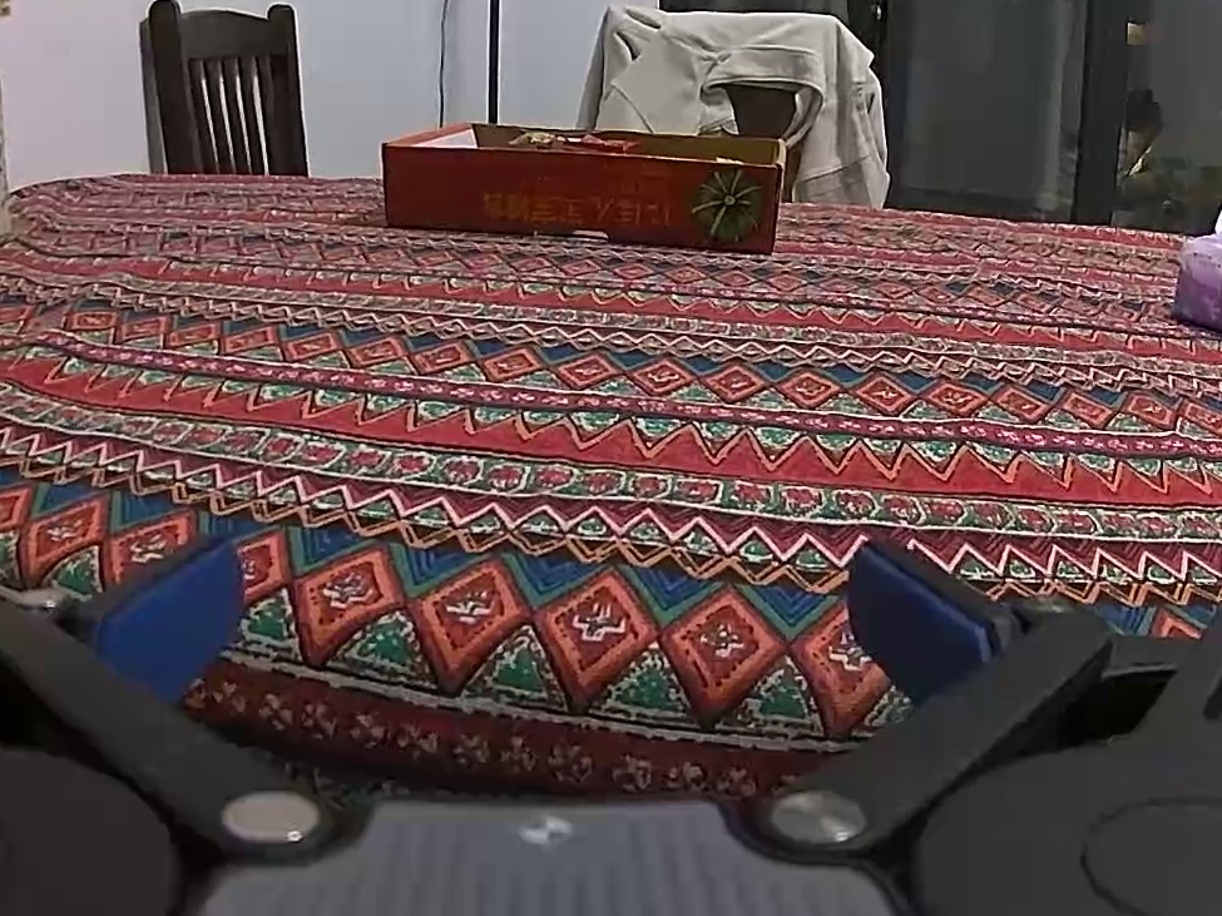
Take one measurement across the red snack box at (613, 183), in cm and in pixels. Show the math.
True size ~ 32.4 cm
Edge pixels: (383, 167), (781, 196)
Apparent size = sqrt((781 - 383)**2 + (196 - 167)**2) = 399 px
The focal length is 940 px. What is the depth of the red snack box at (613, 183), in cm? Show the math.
Distance = focal length * true size / apparent size = 940 * 32.4 / 399 = 76.3 cm
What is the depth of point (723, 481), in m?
0.33
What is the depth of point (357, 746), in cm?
23.4
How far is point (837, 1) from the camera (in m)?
2.20
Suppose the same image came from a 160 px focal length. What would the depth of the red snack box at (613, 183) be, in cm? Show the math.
Distance = focal length * true size / apparent size = 160 * 32.4 / 399 = 13.0 cm
